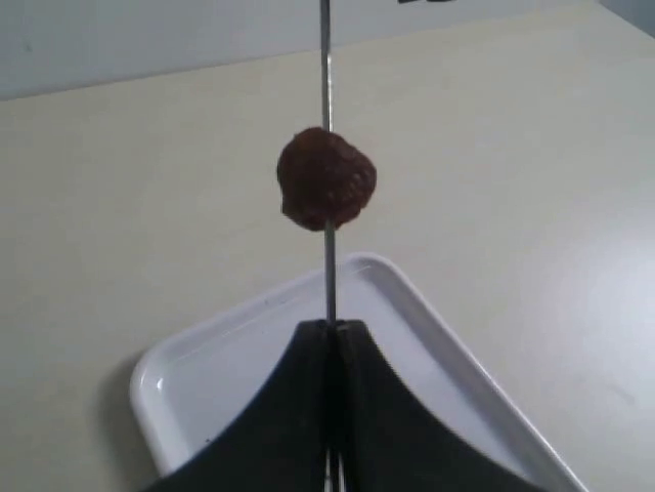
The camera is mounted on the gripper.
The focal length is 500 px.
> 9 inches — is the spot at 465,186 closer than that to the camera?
no
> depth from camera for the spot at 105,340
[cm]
Roughly 30.5 centimeters from the viewpoint.
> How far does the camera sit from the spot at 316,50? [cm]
Around 56.4 centimeters.
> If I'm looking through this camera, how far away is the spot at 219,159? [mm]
About 424 millimeters from the camera.
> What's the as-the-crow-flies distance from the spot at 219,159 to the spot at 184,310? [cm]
My estimate is 14.7 centimeters.
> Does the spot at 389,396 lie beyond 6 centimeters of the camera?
yes
